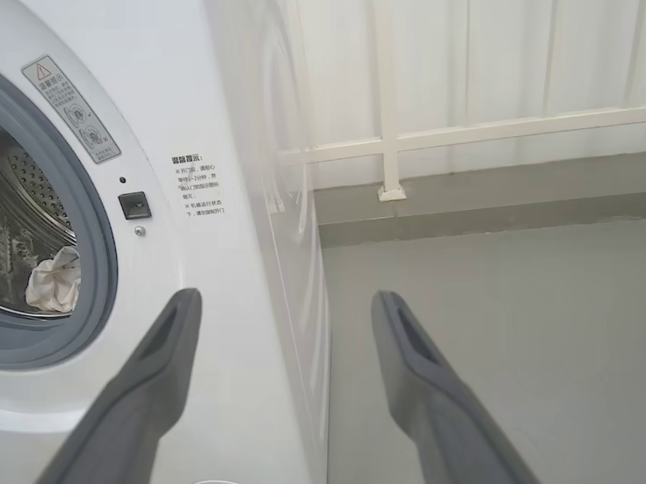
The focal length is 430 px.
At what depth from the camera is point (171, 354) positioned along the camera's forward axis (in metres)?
0.081

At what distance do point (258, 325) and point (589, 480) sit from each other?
1.560 feet

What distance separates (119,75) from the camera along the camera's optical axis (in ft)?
0.858

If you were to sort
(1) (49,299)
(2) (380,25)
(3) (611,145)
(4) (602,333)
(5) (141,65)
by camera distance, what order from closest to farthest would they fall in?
1. (5) (141,65)
2. (1) (49,299)
3. (4) (602,333)
4. (2) (380,25)
5. (3) (611,145)

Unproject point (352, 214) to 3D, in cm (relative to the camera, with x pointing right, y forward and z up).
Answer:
(7.1, 106.8, 6.6)

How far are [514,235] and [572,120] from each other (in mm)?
295

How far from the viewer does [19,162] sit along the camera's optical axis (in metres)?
0.655

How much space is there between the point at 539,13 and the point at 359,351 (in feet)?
2.606

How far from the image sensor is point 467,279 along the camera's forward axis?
35.87 inches

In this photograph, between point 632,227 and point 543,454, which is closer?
point 543,454

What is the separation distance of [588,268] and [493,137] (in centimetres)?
35.0

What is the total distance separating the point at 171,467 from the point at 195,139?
0.377m

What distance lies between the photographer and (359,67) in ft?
3.199

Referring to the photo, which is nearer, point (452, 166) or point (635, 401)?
point (635, 401)

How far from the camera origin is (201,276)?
1.098ft

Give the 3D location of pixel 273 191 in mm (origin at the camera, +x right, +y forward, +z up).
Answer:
(-43, 381, 44)

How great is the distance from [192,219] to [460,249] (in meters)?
0.796

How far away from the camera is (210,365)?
383 mm

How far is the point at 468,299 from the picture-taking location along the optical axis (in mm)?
862

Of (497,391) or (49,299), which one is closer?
(49,299)

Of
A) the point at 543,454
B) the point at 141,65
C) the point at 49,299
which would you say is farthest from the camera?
the point at 543,454

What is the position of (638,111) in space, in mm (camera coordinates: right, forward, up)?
(707, 1017, 294)

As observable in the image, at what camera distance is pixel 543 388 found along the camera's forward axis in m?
0.672
